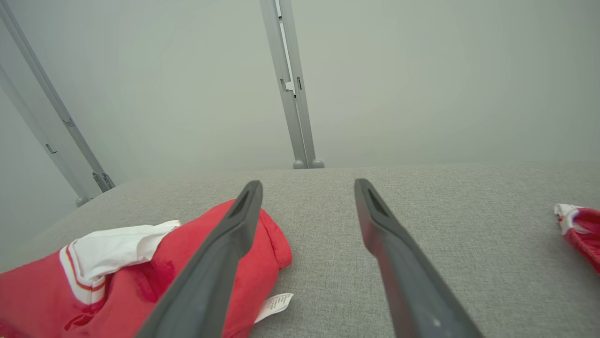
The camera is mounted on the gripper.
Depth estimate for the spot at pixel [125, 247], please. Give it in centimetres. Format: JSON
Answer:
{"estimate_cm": 22.0}
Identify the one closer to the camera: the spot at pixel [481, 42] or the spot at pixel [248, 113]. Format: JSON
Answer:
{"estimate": "spot at pixel [481, 42]"}
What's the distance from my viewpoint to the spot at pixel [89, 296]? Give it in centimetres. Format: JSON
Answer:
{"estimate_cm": 19.6}
